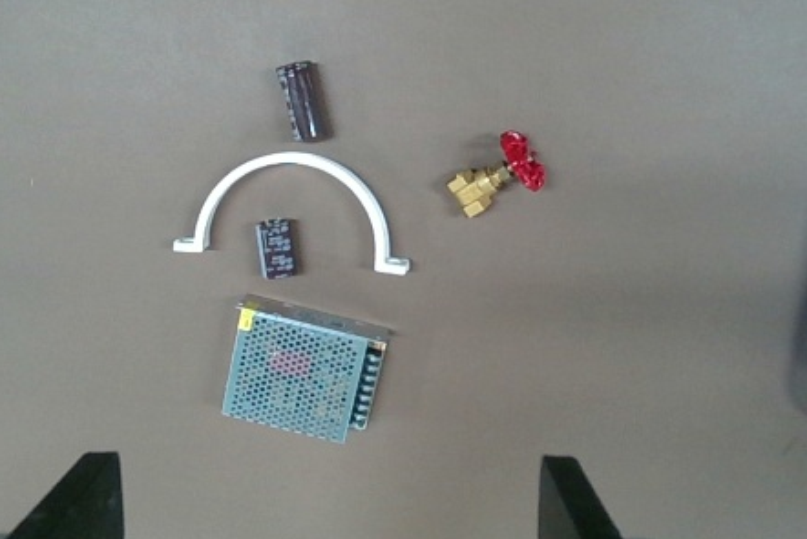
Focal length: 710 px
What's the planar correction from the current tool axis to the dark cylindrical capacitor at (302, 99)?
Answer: left by 4.8 centimeters and up by 12.8 centimeters
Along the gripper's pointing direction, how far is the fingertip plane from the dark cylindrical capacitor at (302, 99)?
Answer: 41.4 centimeters
